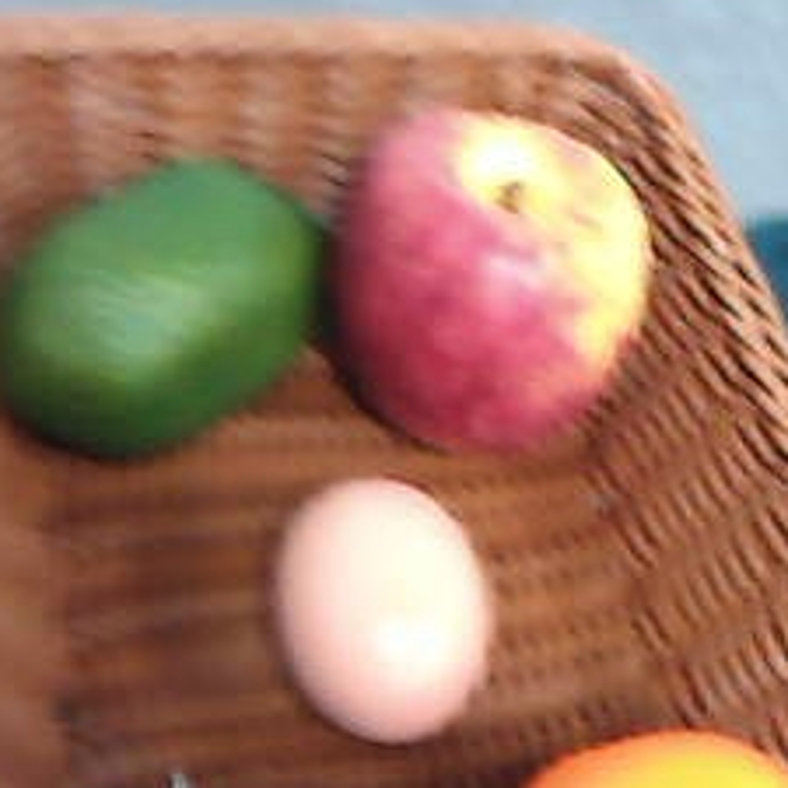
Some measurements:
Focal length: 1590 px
Once the photo is flipped top to bottom, which side of the frame holds the green avocado, right or left?
left

Would moving the egg at (383, 600) rightward in the camera view bring it horizontally closer to the green avocado?
no

In pixel coordinates where y counts downward from the top row, which of the green avocado or the egg at (383, 600) has the smaller y value?
the green avocado

